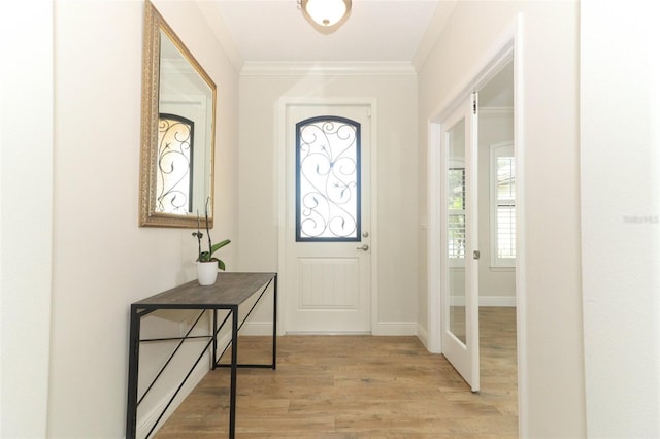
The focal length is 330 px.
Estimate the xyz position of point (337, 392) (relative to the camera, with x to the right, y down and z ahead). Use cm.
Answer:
(5, 113, 214)

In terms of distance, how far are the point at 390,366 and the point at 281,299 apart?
1.24 m

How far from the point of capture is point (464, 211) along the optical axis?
242cm

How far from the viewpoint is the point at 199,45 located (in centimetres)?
231

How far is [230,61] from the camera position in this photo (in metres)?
3.01

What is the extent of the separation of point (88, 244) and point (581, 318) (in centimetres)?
184

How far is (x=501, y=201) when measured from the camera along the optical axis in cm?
457

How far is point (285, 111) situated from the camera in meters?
3.29

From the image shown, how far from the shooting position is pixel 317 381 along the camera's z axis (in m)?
2.29

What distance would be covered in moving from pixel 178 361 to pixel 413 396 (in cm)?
149

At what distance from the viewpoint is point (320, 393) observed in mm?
2133

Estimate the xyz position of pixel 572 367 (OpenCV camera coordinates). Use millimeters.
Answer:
(894, 545, 1203)

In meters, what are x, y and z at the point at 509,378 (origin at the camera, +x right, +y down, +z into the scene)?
(1.29, 1.14, 2.34)

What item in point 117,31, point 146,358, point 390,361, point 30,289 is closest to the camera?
point 30,289

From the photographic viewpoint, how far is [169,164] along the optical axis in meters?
1.85

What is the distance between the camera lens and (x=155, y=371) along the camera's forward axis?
68.2 inches

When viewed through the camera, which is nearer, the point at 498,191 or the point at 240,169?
the point at 240,169

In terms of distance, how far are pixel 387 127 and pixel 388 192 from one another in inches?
25.8

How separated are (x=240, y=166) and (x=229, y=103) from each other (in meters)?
0.60

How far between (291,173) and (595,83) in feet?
8.40

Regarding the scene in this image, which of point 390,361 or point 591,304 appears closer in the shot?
point 591,304

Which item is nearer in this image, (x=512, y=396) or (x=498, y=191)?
(x=512, y=396)

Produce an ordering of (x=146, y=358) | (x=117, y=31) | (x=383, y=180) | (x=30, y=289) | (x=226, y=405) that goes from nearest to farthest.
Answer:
(x=30, y=289) → (x=117, y=31) → (x=146, y=358) → (x=226, y=405) → (x=383, y=180)
